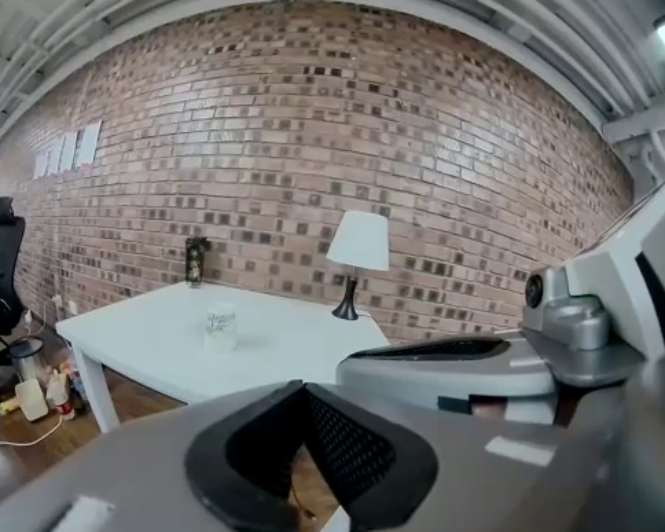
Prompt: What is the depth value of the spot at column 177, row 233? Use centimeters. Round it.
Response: 79 centimeters

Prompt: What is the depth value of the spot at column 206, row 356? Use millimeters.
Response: 331 millimeters

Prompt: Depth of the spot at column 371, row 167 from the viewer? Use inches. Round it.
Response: 32 inches

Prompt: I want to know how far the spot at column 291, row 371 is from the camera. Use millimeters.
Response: 358 millimeters

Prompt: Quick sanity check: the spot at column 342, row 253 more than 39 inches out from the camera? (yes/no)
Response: No

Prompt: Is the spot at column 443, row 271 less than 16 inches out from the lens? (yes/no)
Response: No

